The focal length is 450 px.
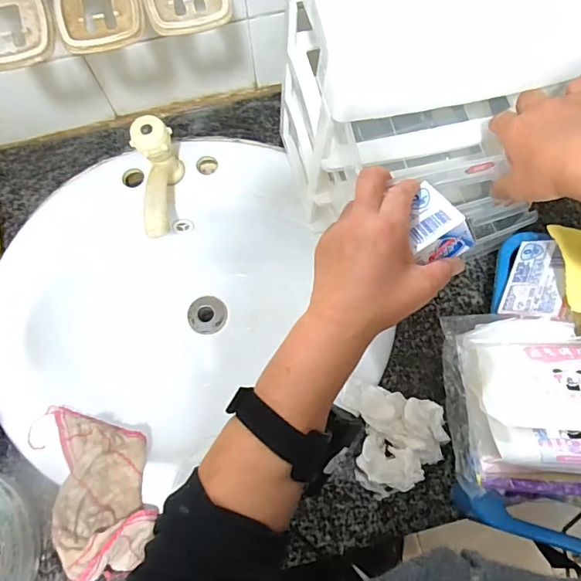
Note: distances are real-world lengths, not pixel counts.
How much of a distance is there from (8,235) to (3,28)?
0.283 meters

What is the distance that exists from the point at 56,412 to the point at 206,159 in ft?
1.198

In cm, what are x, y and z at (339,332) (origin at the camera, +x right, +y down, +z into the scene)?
(3.5, 3.0, 32.0)

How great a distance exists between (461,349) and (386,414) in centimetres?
10.4

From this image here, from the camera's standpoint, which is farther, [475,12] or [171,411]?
[171,411]

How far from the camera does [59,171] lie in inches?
24.49

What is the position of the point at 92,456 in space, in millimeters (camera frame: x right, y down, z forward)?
(-212, 178, 485)

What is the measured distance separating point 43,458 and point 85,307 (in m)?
0.191

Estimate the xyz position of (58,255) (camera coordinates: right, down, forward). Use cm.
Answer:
(-29.4, -4.4, 57.4)

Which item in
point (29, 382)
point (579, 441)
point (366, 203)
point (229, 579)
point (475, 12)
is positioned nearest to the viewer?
point (229, 579)

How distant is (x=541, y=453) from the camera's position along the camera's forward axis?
0.383 m

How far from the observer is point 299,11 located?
434 mm

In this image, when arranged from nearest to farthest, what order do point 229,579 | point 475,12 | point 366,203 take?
point 229,579
point 366,203
point 475,12

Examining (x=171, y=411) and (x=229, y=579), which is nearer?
(x=229, y=579)

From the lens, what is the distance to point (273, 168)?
0.606 metres

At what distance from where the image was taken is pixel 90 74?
0.561 m

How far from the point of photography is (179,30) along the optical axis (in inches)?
15.00

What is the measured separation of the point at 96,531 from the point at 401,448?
0.324 metres

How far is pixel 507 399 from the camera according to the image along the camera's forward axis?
39.5 centimetres

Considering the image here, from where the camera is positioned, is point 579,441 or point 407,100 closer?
point 579,441

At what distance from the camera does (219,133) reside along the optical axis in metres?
0.631

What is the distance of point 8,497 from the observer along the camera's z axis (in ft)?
1.486

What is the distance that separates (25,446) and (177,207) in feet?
1.087
